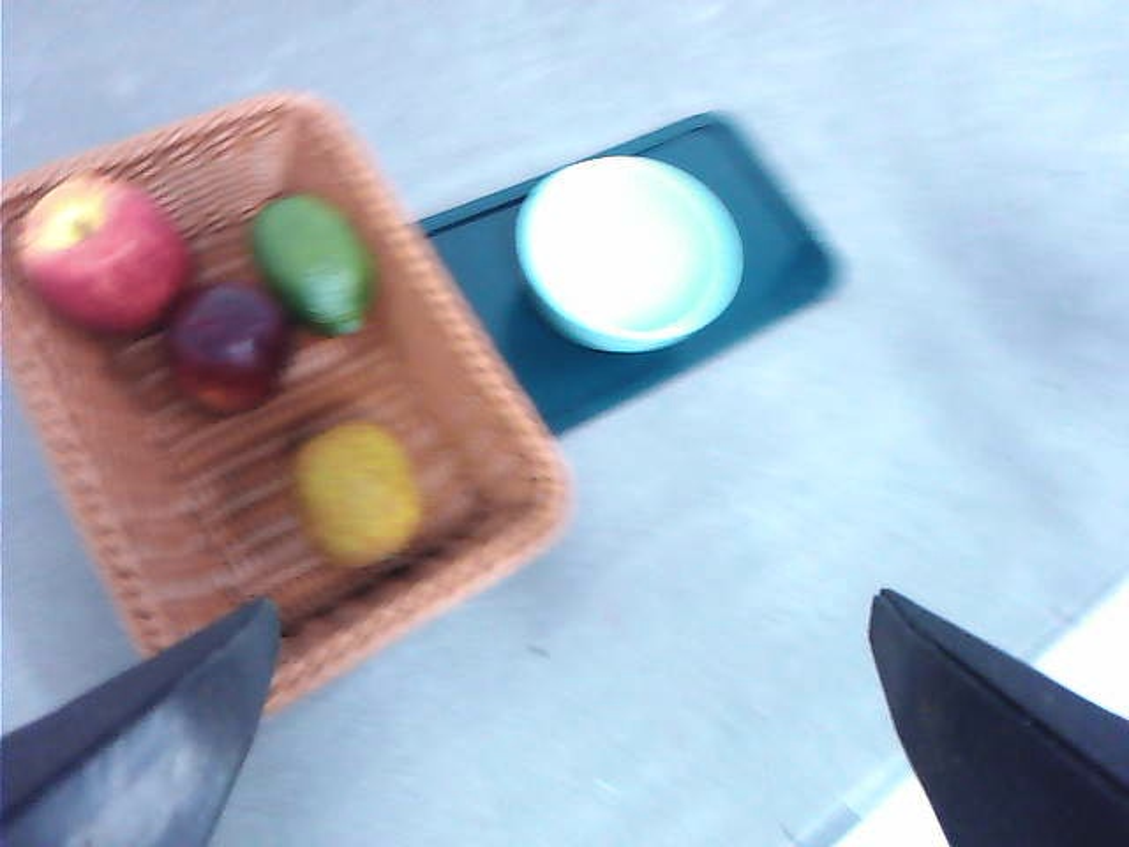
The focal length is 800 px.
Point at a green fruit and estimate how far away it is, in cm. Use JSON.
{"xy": [313, 263], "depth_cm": 40.7}
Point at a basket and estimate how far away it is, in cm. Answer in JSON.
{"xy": [161, 512], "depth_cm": 38.6}
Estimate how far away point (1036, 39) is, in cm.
68.6
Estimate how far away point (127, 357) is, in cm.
42.5
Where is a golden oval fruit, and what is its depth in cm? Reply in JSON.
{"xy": [358, 491], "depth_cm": 37.3}
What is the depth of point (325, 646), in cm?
34.0
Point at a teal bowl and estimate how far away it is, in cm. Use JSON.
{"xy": [628, 253], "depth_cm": 50.6}
